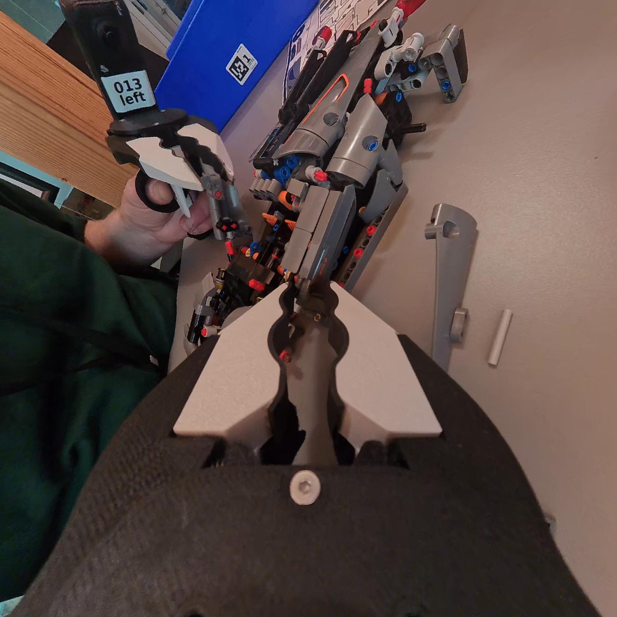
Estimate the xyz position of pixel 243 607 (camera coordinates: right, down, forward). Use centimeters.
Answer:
(-0.9, 4.3, 3.7)

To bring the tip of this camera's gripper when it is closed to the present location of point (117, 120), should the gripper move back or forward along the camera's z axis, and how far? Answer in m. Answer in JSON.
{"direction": "forward", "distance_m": 0.105}

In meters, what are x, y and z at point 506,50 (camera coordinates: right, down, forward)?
(0.113, -0.147, 0.148)

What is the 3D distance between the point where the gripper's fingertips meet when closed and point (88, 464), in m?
0.274

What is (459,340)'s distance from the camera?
4.58 inches

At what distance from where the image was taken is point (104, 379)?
0.865ft

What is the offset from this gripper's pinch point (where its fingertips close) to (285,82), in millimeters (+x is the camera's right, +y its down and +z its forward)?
(-31, -279, 184)

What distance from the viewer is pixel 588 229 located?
0.101m

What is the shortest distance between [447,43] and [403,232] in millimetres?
95

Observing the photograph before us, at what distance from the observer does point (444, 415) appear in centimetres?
6.7

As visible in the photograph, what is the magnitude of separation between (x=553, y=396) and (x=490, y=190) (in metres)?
0.098

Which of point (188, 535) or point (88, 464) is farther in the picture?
point (88, 464)

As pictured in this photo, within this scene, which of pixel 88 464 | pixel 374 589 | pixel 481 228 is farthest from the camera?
pixel 88 464

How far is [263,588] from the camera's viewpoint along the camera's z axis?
1.50 inches

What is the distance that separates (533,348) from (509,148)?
101mm

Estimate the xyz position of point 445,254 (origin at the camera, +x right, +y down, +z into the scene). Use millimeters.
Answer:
(62, -24, 117)

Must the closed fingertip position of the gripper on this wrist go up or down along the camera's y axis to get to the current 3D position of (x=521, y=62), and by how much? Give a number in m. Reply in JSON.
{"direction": "up", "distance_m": 0.118}

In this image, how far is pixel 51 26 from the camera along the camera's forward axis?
3.155 meters

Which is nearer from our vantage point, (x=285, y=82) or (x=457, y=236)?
(x=457, y=236)

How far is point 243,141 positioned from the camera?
38.0 cm

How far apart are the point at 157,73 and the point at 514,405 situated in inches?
59.86

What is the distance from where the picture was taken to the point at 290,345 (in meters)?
0.189

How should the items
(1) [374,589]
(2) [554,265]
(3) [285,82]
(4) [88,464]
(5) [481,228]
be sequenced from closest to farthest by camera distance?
(1) [374,589]
(2) [554,265]
(5) [481,228]
(4) [88,464]
(3) [285,82]

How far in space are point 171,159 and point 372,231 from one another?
16.8 cm

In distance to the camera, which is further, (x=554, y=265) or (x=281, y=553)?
(x=554, y=265)

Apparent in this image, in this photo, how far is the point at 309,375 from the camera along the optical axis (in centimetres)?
17.0

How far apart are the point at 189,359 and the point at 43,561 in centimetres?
30.4
